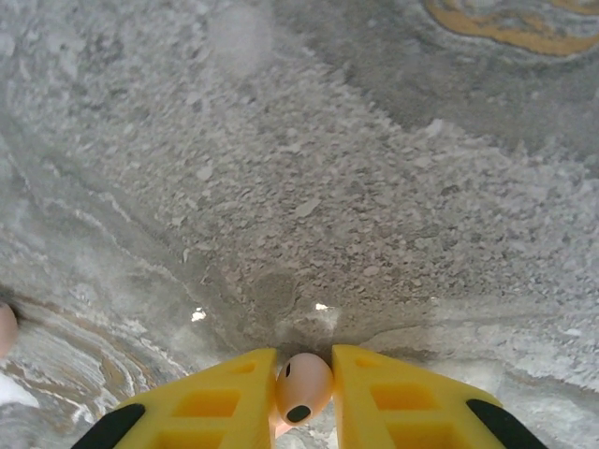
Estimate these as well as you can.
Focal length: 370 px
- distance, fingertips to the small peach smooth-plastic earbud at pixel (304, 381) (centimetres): 0.7
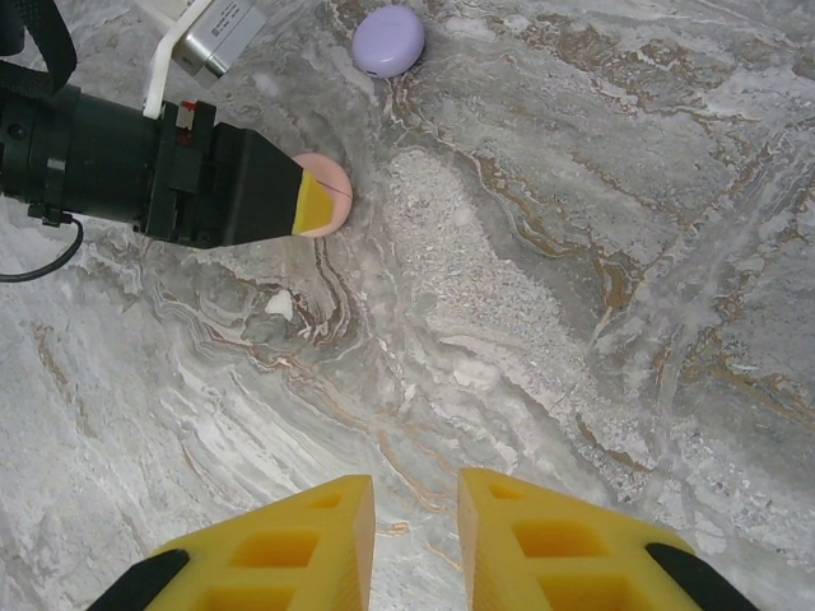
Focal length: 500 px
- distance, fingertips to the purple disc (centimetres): 31.2
